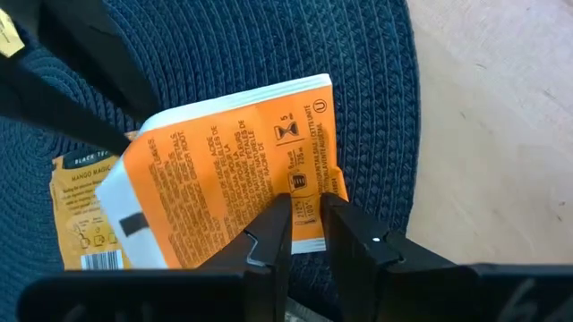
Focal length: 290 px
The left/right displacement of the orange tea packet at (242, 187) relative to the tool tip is 2.5 cm to the left.
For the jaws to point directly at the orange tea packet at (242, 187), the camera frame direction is up.
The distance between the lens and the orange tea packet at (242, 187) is 9.9 cm.
